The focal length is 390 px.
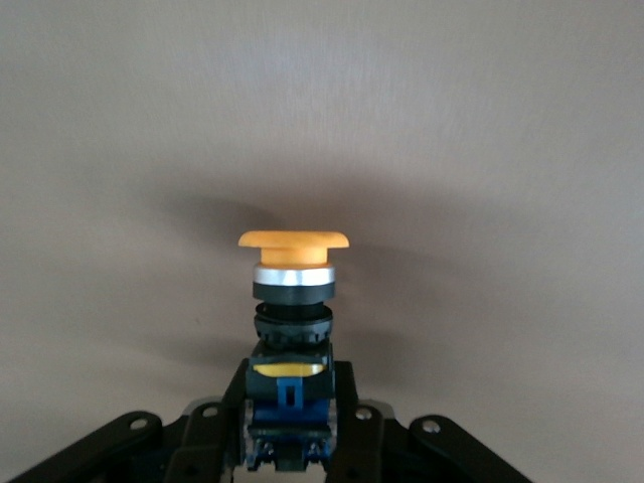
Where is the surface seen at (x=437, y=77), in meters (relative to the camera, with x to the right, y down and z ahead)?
(0.045, -0.066, 0.155)

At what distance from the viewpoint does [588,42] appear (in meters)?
0.150

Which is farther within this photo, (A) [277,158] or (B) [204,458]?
(A) [277,158]

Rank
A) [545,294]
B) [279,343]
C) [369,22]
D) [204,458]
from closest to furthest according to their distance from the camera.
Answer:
[204,458], [279,343], [369,22], [545,294]

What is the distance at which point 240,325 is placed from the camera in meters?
0.183

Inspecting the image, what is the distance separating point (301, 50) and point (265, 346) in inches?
4.48

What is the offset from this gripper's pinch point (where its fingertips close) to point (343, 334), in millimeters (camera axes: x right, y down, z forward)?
(20, -17, 18)

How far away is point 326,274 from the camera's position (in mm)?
125

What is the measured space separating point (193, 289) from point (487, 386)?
0.147m

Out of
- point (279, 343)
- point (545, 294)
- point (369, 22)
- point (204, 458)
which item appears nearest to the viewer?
point (204, 458)

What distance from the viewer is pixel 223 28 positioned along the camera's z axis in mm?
153

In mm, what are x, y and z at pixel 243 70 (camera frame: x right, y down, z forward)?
(-33, -69, 156)

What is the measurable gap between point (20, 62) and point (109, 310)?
0.111 metres

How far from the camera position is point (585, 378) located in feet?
0.602

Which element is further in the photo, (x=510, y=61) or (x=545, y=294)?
(x=545, y=294)

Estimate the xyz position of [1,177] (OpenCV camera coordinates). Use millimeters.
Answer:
(-142, -29, 170)

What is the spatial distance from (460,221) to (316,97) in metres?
0.080

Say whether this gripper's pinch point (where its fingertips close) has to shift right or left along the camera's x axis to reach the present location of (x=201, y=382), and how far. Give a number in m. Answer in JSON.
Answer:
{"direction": "left", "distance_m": 0.050}

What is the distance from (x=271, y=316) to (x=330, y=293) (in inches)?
0.81

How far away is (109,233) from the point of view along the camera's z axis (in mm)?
174

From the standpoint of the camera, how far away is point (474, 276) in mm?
173

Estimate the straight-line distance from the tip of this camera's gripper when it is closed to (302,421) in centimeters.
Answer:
4.2

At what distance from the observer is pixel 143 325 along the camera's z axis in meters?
0.184

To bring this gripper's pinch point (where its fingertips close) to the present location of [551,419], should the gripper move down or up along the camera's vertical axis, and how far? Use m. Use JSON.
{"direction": "down", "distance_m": 0.027}

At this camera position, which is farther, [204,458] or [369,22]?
[369,22]

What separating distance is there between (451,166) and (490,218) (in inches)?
1.13

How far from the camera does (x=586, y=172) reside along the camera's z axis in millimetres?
161
